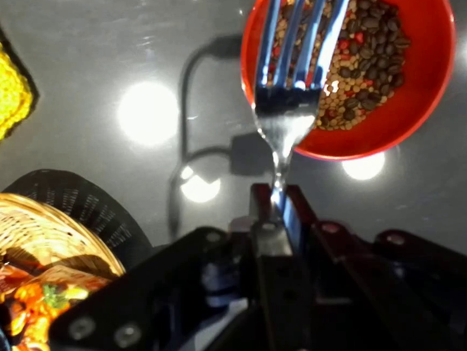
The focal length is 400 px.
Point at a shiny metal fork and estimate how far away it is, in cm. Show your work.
Pixel: (285, 107)
Edge pixels: (254, 81), (319, 99)
Span in pixels = √((319 - 254)² + (99 - 81)²) = 67 px
Real span ≈ 2.6 cm
Depth = focal length × real span / span in pixels = 400 × 2.6 / 67 = 15.5 cm
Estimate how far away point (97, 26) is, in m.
0.31
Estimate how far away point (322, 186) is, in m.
0.34
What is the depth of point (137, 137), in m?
0.33
